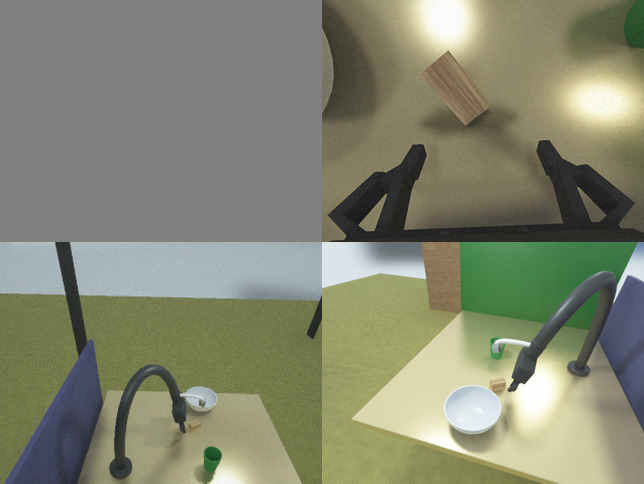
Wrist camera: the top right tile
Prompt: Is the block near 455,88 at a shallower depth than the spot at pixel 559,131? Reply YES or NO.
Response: YES

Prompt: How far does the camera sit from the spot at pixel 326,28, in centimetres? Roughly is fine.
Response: About 13cm

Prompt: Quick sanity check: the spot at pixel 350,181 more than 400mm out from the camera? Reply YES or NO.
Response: NO

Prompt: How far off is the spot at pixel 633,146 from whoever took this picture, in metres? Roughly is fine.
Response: About 0.20m

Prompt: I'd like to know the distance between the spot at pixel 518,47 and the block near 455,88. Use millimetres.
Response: About 80mm

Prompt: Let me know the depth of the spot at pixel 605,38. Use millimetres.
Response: About 157mm

